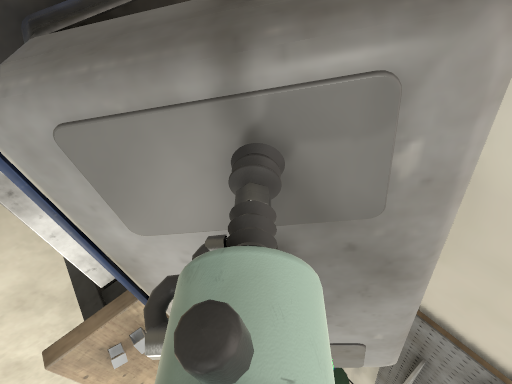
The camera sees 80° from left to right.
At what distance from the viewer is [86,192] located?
0.473 ft

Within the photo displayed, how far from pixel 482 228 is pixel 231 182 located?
50.2cm

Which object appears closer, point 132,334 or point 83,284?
point 132,334

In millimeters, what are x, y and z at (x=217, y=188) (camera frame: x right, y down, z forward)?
(-17, -2, 134)

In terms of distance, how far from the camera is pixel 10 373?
60.15 inches

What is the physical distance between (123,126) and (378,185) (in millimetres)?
103

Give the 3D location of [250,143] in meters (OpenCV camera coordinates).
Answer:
(-0.002, -0.018, 0.114)

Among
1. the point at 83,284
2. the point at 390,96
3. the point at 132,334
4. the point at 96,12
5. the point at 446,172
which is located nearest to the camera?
the point at 390,96

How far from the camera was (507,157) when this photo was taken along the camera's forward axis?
1.235 feet

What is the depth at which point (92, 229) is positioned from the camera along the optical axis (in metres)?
0.166

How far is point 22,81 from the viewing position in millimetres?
113

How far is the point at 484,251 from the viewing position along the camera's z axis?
0.485 meters

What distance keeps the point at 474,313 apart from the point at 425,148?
0.644m

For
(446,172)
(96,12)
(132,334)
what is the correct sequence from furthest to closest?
(132,334)
(96,12)
(446,172)

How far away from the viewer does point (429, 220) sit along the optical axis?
5.64 inches

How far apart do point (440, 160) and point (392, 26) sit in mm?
56

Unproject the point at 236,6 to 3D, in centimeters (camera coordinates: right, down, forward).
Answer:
(-0.7, -6.9, 11.3)

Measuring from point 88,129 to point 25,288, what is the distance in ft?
5.390

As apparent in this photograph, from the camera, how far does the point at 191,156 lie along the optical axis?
0.397 ft

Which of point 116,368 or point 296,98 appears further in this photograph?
point 116,368

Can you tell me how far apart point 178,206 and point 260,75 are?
0.075 metres

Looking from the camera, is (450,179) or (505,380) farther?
(505,380)

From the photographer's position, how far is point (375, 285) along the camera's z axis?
0.192m
